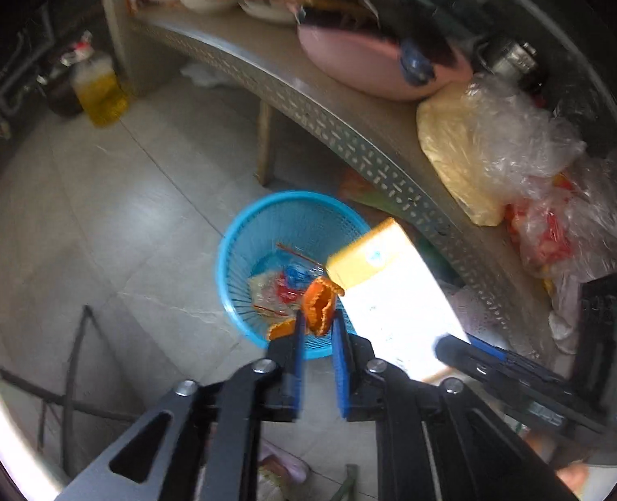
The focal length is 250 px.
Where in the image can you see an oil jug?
(97, 91)

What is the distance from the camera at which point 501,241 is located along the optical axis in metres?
0.265

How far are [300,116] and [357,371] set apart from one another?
29.7 centimetres

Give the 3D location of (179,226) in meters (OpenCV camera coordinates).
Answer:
(-0.318, -0.061, 0.556)

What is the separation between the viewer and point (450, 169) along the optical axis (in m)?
0.245

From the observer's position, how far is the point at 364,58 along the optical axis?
0.202 metres

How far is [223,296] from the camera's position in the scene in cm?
33.5

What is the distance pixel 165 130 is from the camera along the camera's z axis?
621 millimetres

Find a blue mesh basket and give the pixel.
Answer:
[249, 245]

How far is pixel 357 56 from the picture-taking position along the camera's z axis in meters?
0.203

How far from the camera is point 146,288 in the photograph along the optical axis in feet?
1.637

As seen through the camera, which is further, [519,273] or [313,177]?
[313,177]

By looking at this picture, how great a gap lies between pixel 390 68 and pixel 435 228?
0.186 metres

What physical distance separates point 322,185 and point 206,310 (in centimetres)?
42.5

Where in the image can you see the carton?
(391, 298)

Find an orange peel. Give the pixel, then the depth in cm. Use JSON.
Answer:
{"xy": [319, 306], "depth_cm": 11.8}

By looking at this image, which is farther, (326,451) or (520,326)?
(326,451)

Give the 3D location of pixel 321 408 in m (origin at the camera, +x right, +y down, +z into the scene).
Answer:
(0.028, 0.367, 0.498)

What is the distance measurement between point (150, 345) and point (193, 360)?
0.114 meters

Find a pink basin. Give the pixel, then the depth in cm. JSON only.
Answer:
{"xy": [375, 63], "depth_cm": 20.3}

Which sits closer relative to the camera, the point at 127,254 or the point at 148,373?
the point at 148,373

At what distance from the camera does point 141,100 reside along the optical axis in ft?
2.085

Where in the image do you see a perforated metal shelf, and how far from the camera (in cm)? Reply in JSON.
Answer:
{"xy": [355, 144], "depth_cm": 25.9}
